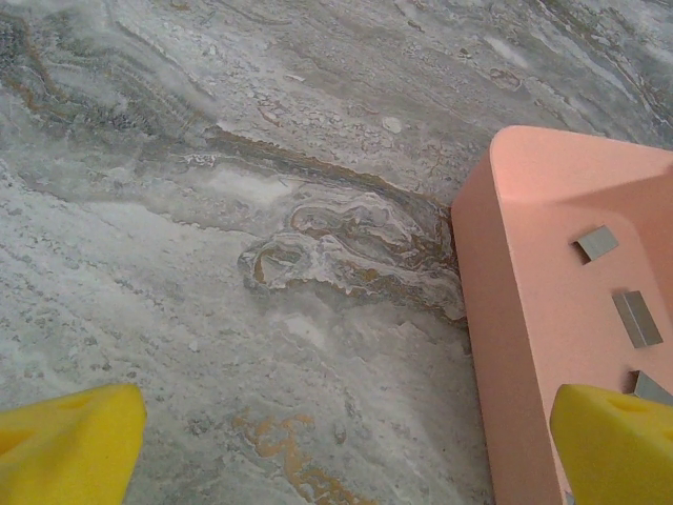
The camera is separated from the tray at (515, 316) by 5.4 in.
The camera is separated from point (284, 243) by 6.6 in.
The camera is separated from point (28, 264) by 5.5 in.
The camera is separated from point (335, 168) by 7.5 in.
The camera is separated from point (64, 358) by 5.2 in.
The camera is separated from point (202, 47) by 7.7 in.
